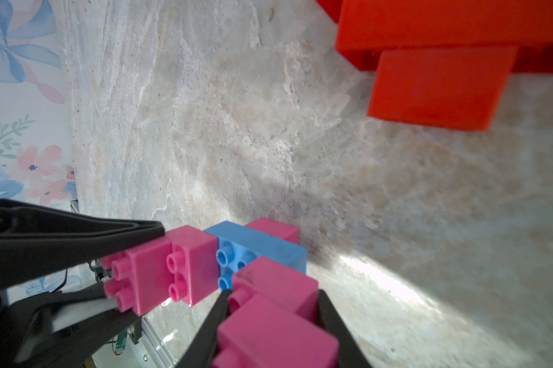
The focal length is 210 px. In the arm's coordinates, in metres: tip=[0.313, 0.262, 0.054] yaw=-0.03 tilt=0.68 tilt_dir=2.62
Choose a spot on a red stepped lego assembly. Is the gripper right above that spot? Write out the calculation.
Red stepped lego assembly: pixel (444, 48)
Where the gripper would land: (319, 260)
Gap right in the picture ≈ 0.050 m
Gap up in the picture ≈ 0.091 m
Picture right, in the arm's axes = (cos(yaw), sin(yaw)) = (cos(-0.03), sin(-0.03)) = (1.000, -0.030)
Picture up, in the arm's axes = (-sin(yaw), cos(yaw)) = (0.030, 1.000)
Move = gap right × picture right + gap up × picture up = 0.050 × (1.000, -0.030) + 0.091 × (0.030, 1.000) = (0.053, 0.089) m
New position = tip + move = (0.313, 0.262) + (0.053, 0.089) = (0.366, 0.351) m
Length of the move = √(0.053² + 0.089²) = 0.104 m
Lined up (within 0.02 m)? 0.104 ≥ 0.02, so no
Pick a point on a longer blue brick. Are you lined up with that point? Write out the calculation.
Longer blue brick: pixel (244, 244)
Where the gripper would land: (319, 260)
Gap right in the picture ≈ -0.027 m
Gap up in the picture ≈ 0.016 m
Picture right, in the arm's axes = (cos(yaw), sin(yaw)) = (cos(-0.03), sin(-0.03)) = (1.000, -0.030)
Picture up, in the arm's axes = (-sin(yaw), cos(yaw)) = (0.030, 1.000)
Move = gap right × picture right + gap up × picture up = -0.027 × (1.000, -0.030) + 0.016 × (0.030, 1.000) = (-0.027, 0.017) m
New position = tip + move = (0.313, 0.262) + (-0.027, 0.017) = (0.286, 0.279) m
Length of the move = √((-0.027)² + 0.017²) = 0.032 m
Lined up (within 0.02 m)? 0.032 ≥ 0.02, so no
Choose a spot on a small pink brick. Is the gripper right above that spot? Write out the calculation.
Small pink brick: pixel (286, 232)
Where the gripper would land: (319, 260)
Gap right in the picture ≈ -0.018 m
Gap up in the picture ≈ 0.016 m
Picture right, in the arm's axes = (cos(yaw), sin(yaw)) = (cos(-0.03), sin(-0.03)) = (1.000, -0.030)
Picture up, in the arm's axes = (-sin(yaw), cos(yaw)) = (0.030, 1.000)
Move = gap right × picture right + gap up × picture up = -0.018 × (1.000, -0.030) + 0.016 × (0.030, 1.000) = (-0.018, 0.017) m
New position = tip + move = (0.313, 0.262) + (-0.018, 0.017) = (0.295, 0.279) m
Length of the move = √((-0.018)² + 0.017²) = 0.025 m
Lined up (within 0.02 m)? 0.025 ≥ 0.02, so no
